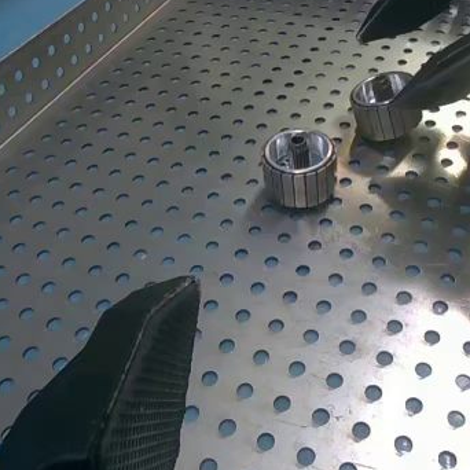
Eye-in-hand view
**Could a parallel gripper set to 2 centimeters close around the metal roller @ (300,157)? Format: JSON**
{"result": false}

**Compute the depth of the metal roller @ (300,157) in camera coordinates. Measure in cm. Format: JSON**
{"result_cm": 24.9}

